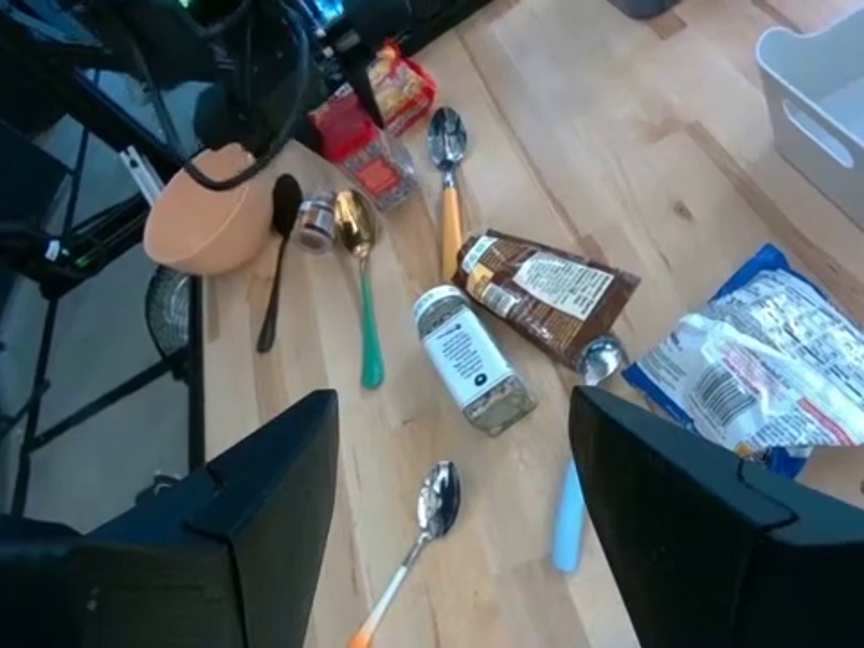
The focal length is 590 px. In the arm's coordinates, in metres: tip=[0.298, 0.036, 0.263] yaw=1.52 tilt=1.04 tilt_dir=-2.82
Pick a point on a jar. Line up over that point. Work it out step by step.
Jar: at (495, 402)
Where the gripper would land: (707, 592)
Error right in the picture ≈ -0.092 m
Error up in the picture ≈ 0.113 m
Picture right, in the arm's axes = (cos(yaw), sin(yaw)) = (cos(1.52), sin(1.52)) = (0.051, 0.999)
Picture up, in the arm's axes = (-sin(yaw), cos(yaw)) = (-0.999, 0.051)
Move = error right · picture right + error up · picture up = -0.092 · (0.051, 0.999) + 0.113 · (-0.999, 0.051) = (-0.118, -0.086) m
Goal = tip + move = (0.298, 0.036) + (-0.118, -0.086) = (0.180, -0.050) m
Distance to move = √((-0.118)² + (-0.086)²) = 0.146 m
Already lined up (within 0.02 m)? 0.146 ≥ 0.02, so no
